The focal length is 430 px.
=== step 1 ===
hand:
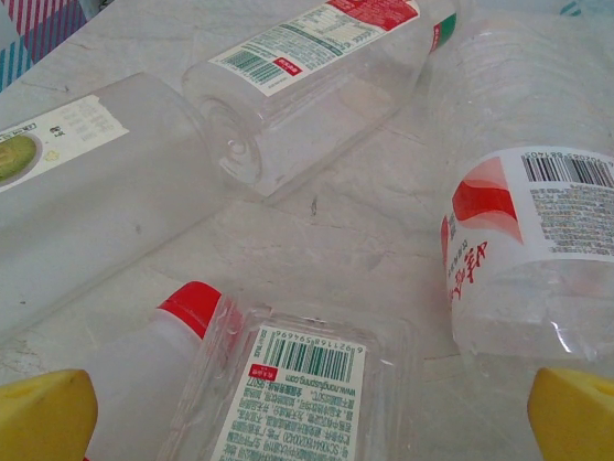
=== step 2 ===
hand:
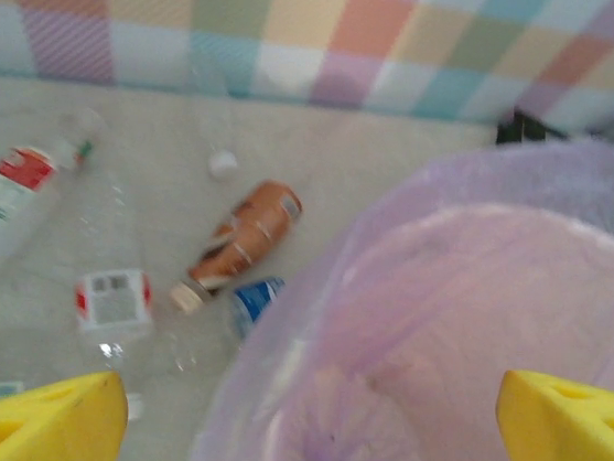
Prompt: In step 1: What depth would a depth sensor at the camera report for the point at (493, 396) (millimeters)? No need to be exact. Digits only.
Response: 153

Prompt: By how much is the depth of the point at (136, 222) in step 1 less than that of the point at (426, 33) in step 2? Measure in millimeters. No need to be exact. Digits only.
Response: 386

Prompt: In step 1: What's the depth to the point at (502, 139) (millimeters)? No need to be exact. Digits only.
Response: 156

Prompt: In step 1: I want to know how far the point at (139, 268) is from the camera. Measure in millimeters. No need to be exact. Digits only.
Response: 190

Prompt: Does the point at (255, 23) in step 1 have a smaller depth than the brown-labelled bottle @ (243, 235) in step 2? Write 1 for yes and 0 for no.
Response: 1

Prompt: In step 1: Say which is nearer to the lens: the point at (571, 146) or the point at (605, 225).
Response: point at (605, 225)

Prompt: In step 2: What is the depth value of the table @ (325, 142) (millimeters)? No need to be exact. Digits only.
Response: 594

